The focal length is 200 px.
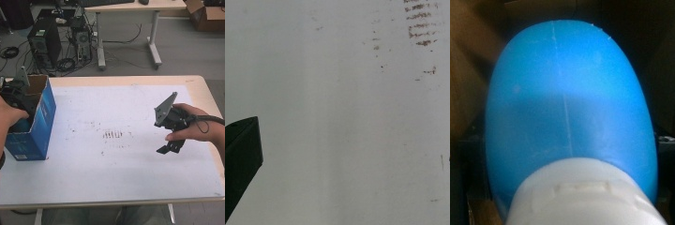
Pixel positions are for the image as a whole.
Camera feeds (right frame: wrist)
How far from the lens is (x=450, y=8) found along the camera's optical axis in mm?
80

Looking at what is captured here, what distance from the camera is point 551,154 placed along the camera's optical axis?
0.07 metres

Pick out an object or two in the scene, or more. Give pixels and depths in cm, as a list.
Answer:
- blue bottle [569,108]: 7.0 cm

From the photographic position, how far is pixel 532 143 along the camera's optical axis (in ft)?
0.22

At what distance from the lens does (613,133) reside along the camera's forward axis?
72mm

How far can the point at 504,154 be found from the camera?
0.07 m

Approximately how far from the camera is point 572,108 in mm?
70

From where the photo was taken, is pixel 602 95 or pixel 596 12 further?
pixel 596 12

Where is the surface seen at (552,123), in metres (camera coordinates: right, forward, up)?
(-0.004, 0.069, -0.004)

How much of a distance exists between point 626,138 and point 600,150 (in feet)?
0.04

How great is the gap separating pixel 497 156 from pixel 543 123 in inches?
0.81

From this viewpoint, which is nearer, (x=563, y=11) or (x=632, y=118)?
(x=632, y=118)

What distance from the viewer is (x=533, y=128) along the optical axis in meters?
0.07

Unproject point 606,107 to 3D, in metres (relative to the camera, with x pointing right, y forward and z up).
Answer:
(0.015, 0.073, 0.002)

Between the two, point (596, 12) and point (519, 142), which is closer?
point (519, 142)

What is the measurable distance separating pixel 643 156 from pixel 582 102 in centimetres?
2.9

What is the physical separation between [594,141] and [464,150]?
1.89 inches

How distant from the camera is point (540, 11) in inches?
7.70
